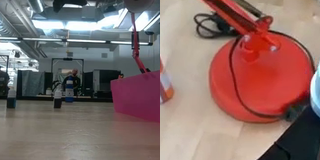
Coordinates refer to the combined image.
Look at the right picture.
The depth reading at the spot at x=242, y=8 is 41.3 centimetres.
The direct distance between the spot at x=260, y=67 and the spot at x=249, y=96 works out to 4.9 centimetres.
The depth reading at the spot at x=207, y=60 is 51.0 centimetres.
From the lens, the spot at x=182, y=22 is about 56.0 centimetres away.
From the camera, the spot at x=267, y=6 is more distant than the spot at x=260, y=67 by 11.9 centimetres.
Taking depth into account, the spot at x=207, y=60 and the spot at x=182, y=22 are 9.6 centimetres apart.
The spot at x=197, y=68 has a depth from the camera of 50.2 centimetres.
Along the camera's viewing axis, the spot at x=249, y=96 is 43.1 centimetres out.
